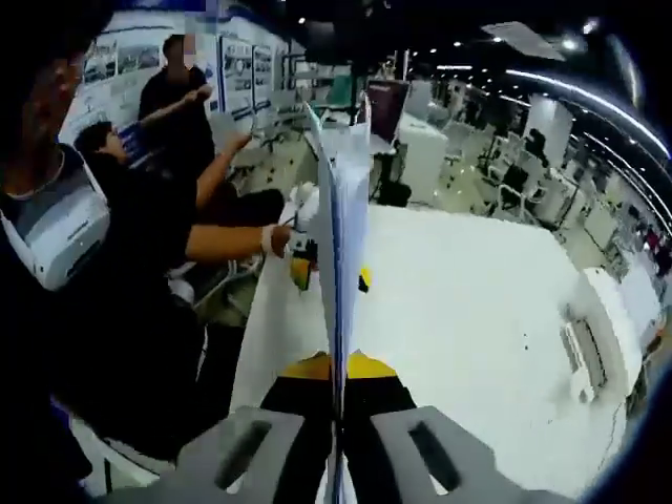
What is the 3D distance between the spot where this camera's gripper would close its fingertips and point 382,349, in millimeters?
256

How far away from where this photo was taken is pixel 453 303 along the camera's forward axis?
1.363 feet

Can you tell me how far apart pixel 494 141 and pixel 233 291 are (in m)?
4.66

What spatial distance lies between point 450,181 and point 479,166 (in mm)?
1635

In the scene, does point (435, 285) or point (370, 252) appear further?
point (370, 252)

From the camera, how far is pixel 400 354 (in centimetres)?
34.1

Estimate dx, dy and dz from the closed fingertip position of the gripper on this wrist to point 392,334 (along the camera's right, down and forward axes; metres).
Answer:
(0.088, 0.088, 0.242)

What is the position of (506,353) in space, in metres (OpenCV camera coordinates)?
(0.348, 0.202, 0.318)

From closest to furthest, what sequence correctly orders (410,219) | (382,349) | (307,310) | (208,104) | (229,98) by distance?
(382,349) < (307,310) < (410,219) < (208,104) < (229,98)

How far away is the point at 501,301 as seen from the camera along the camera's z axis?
414 mm

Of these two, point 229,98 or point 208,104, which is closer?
point 208,104

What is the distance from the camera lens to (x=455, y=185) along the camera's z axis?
2577 mm

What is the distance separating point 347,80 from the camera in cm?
116.6

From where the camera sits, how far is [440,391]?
0.28 meters

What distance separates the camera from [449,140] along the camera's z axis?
2175 millimetres

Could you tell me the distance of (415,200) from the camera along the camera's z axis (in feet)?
6.78

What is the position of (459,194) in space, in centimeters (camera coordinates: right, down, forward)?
(152.9, -74.8, 238.0)

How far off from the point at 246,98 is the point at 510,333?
3527 millimetres

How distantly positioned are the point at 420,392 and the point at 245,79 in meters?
3.53

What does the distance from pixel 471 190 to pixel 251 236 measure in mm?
3042

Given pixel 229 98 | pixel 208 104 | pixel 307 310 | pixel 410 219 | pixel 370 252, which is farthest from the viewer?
pixel 229 98

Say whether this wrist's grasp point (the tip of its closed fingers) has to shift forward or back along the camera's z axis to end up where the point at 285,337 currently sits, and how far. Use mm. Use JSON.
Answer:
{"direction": "forward", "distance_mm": 233}

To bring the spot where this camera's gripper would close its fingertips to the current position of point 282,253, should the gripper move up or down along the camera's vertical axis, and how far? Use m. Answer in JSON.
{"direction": "up", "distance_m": 0.058}

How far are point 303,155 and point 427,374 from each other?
3.16 m

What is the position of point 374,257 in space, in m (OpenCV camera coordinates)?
(0.087, 0.007, 0.509)

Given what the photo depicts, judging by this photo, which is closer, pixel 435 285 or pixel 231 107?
pixel 435 285

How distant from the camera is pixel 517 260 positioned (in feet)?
1.71
